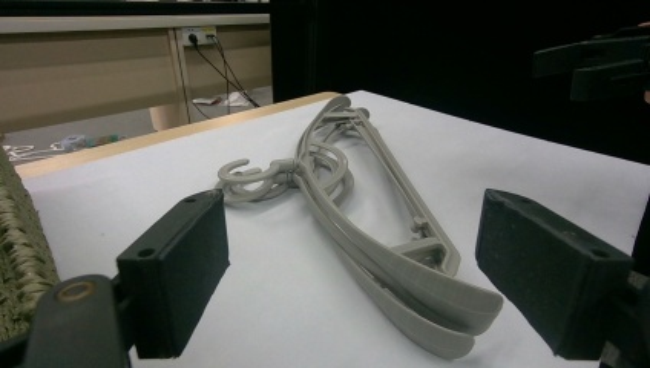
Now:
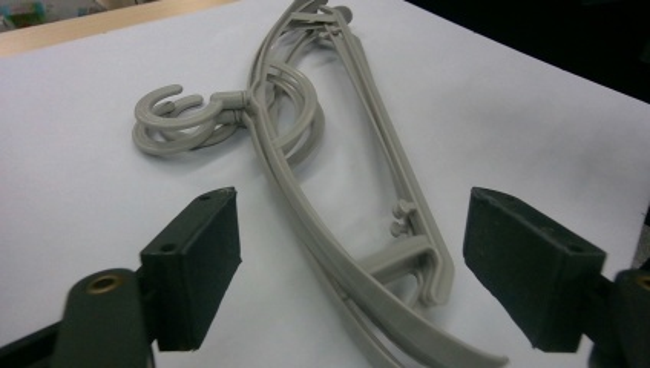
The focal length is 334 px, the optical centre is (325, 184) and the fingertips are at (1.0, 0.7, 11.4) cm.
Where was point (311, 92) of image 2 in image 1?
[343, 157]
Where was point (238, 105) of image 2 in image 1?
[290, 168]
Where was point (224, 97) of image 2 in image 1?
[280, 162]
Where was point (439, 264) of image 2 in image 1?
[447, 253]
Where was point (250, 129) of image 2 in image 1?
[299, 183]
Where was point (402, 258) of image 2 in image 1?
[418, 250]
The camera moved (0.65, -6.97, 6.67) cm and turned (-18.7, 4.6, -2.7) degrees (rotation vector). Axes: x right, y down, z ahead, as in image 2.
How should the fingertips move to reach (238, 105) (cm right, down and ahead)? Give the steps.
Same point in image 1: (290, 168)
Lens distortion: small
With the camera's turn undone = (290, 168) rotated by (18.7, -4.6, 2.7) degrees = (262, 49)
Disparity in y = 49 - 105 = -56 px
Pixels from centre = 49 - 184 = -135 px
Depth = (focal length * move down - pixels from centre * move ahead) / disparity = (334 * (-6.97) - (-135) * 6.67) / (-56) = (-2327.98 - (-900.45)) / (-56) = -1427.53 / (-56) = 25.5 cm
Right of the camera = (x - centre x) * depth / focal length = (238 - 325) * 25.5 / 334 = -6.6 cm
Down from the camera = (y - centre y) * depth / focal length = (105 - 184) * 25.5 / 334 = -6.0 cm
From the fingertips = (right, down, depth) - fingertips = (-6.6, -6.0, 25.5) - (1.0, 0.7, 11.4) = (-7.6, -6.7, 14.1) cm
If I closed now, would that point be between the fingertips? no
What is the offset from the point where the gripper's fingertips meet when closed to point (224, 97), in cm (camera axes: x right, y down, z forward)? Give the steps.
Same point in image 1: (280, 162)
Lens distortion: small
With the camera's turn undone = (280, 162) rotated by (18.7, -4.6, 2.7) degrees = (251, 42)
Disparity in y = 42 - 97 = -55 px
Pixels from centre = 42 - 184 = -142 px
Depth = (focal length * move down - pixels from centre * move ahead) / disparity = (334 * (-6.97) - (-142) * 6.67) / (-55) = (-2327.98 - (-947.14)) / (-55) = -1380.84 / (-55) = 25.1 cm
Right of the camera = (x - centre x) * depth / focal length = (224 - 325) * 25.1 / 334 = -7.6 cm
Down from the camera = (y - centre y) * depth / focal length = (97 - 184) * 25.1 / 334 = -6.5 cm
From the fingertips = (right, down, depth) - fingertips = (-7.6, -6.5, 25.1) - (1.0, 0.7, 11.4) = (-8.6, -7.2, 13.7) cm
If I closed now, would that point be between the fingertips? no
